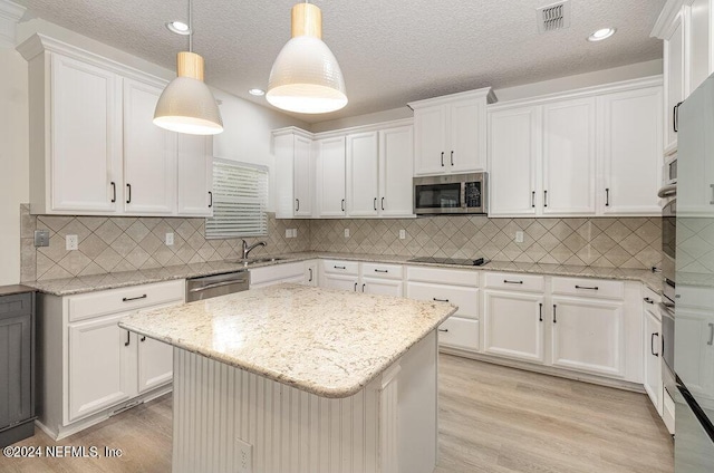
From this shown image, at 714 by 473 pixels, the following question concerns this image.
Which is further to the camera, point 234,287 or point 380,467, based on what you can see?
point 234,287

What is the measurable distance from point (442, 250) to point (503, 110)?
1607 millimetres

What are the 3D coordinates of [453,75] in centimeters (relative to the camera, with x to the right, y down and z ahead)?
(93, -155, 340)

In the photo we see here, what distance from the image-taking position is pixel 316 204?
4.70 meters

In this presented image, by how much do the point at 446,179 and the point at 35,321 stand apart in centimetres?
348

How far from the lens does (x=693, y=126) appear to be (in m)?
1.19

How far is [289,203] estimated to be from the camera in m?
4.40

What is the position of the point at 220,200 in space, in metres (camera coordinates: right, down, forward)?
(-1.49, -0.40, 3.87)

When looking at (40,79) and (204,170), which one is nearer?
(40,79)

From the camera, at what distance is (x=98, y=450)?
2100 mm

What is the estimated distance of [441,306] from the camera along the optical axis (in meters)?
1.82

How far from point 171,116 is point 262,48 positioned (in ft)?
5.37

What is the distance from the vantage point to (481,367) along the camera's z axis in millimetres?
3283

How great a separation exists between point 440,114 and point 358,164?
1.14 m

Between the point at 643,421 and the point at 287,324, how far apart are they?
2.56 meters

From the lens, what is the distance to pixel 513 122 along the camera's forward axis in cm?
340

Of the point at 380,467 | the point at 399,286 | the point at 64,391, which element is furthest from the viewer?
the point at 399,286

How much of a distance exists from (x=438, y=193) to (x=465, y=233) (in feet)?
2.07

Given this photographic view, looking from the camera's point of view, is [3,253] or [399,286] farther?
[399,286]

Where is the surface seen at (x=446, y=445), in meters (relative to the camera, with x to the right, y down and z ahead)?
(0.54, 1.26, 2.13)

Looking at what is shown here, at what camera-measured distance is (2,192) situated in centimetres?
237

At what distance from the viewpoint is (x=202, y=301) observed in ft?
6.15

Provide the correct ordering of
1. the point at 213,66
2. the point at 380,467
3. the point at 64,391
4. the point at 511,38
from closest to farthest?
the point at 380,467 → the point at 64,391 → the point at 511,38 → the point at 213,66
